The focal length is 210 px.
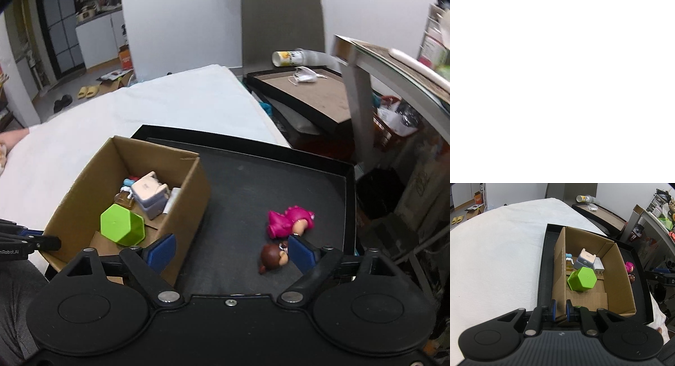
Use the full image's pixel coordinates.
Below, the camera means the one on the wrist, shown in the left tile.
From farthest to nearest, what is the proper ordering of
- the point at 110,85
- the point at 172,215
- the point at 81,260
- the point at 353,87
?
the point at 110,85 > the point at 353,87 > the point at 172,215 > the point at 81,260

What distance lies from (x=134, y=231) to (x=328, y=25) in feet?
3.44

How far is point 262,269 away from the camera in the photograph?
25.6cm

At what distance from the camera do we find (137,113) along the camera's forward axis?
1.633 ft

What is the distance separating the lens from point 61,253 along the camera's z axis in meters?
0.20

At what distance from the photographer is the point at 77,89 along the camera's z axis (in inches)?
68.75

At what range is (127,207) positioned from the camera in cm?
29.9

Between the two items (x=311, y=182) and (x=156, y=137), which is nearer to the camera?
(x=311, y=182)

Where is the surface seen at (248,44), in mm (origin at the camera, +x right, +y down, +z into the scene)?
(64, -540, 668)

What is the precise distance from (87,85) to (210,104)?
7.220ft

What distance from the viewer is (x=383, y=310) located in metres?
0.04

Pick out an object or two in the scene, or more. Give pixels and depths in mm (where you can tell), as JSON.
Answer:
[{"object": "cardboard box", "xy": [182, 203], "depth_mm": 223}, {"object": "grey-and-cream block toy", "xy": [148, 194], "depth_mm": 271}, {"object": "green hexagonal container", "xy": [122, 225], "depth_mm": 240}, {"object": "metal-framed table", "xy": [366, 73]}, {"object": "black tray", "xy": [281, 180], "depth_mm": 345}]

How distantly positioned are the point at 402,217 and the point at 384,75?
45.8cm

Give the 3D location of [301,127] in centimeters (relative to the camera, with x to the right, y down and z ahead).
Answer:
(17.2, -14.3, 47.7)

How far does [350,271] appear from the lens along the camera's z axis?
0.08 metres

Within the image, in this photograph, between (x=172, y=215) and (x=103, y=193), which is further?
(x=103, y=193)

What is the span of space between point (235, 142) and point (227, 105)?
0.584 feet

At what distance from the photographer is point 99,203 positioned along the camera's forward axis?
0.904 ft
